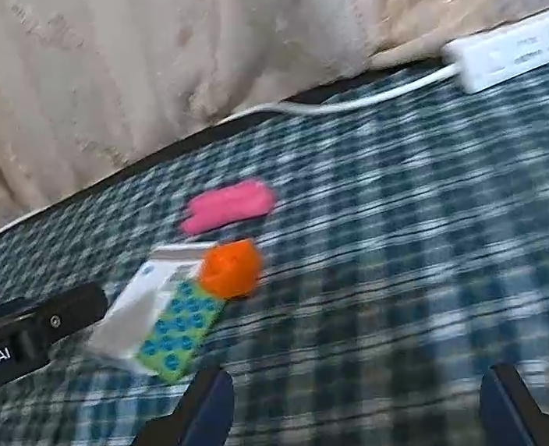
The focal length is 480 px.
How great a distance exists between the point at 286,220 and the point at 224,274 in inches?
2.98

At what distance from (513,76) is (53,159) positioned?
22.94 inches

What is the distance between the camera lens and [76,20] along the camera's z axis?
0.500 meters

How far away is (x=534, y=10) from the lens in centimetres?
35.1

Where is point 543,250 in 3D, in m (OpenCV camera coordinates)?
(0.137, 0.013, 0.218)

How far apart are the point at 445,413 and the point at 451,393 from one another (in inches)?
0.40

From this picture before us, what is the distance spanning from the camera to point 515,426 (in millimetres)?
80

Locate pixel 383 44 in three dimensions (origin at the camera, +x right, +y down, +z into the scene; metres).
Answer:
(0.105, -0.184, 0.458)

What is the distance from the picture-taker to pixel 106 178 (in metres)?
0.641

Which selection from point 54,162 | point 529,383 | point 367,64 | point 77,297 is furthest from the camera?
point 54,162

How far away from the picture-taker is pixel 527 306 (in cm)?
20.0

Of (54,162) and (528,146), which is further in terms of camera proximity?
(54,162)

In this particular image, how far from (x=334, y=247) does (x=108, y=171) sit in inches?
17.58

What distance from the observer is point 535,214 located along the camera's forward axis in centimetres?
24.0

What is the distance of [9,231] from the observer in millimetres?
692

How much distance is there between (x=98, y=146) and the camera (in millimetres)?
615

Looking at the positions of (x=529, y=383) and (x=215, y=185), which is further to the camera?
(x=215, y=185)

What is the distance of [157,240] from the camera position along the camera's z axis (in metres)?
0.420

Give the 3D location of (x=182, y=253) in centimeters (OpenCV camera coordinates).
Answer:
(-6.7, 2.2, 34.4)

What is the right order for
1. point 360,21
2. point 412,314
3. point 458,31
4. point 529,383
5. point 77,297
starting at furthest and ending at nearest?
point 360,21, point 458,31, point 412,314, point 77,297, point 529,383

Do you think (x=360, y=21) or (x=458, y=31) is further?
(x=360, y=21)

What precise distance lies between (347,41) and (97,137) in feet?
1.157

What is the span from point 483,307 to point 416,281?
0.144 ft
